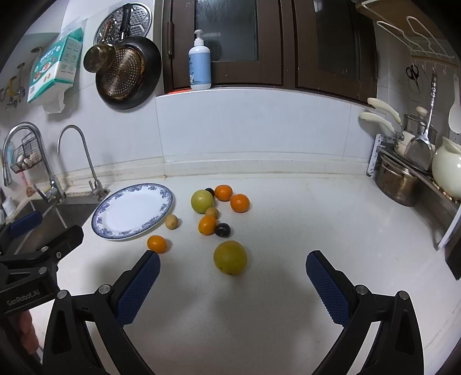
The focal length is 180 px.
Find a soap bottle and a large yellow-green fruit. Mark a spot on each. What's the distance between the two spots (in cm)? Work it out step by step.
Soap bottle: at (200, 54), depth ≈ 34.8 cm
Large yellow-green fruit: at (229, 257), depth ≈ 23.2 cm
Offset across the image ≈ 46.5 cm
Depth offset = 34.8 − 23.2 = 11.6 cm
Total distance = √(offset across the image² + depth offset²) = √(46.5² + 11.6²) = 47.9 cm
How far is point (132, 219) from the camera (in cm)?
35.3
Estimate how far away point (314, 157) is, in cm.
51.3
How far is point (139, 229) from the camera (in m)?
0.312
